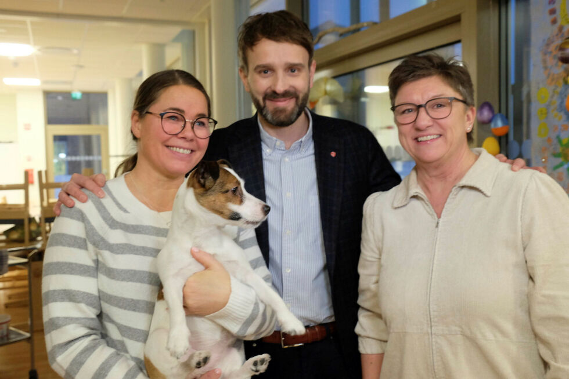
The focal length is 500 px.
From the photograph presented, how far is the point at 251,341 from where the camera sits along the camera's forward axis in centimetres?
177

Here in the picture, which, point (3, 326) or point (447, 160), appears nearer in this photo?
point (447, 160)

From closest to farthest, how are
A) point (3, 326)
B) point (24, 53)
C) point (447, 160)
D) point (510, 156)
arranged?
point (447, 160) → point (510, 156) → point (3, 326) → point (24, 53)

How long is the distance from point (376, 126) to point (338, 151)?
1.84 metres

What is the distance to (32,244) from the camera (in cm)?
472

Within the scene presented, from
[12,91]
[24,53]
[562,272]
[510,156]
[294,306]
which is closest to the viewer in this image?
[562,272]

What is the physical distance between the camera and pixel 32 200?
12.6 metres

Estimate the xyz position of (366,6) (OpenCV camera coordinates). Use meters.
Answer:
(0.61, -1.36, 3.68)

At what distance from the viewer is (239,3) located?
6.09 m

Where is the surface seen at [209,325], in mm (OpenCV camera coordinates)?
(-221, 401, 1459)

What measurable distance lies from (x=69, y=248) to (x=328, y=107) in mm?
2998

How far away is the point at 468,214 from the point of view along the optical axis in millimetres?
1359

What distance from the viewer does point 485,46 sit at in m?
2.57

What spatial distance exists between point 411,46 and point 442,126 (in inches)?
75.7

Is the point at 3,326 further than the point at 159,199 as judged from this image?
Yes

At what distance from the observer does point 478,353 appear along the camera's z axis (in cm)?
128

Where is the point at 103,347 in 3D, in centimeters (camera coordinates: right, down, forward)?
(-47, 41, 129)

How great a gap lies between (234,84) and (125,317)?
490cm

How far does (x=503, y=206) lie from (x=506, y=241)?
9 centimetres

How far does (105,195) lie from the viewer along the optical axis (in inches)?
56.0

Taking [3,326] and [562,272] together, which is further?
[3,326]

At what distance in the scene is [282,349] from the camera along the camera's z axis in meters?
1.73

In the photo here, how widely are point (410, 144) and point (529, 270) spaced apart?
0.48 metres
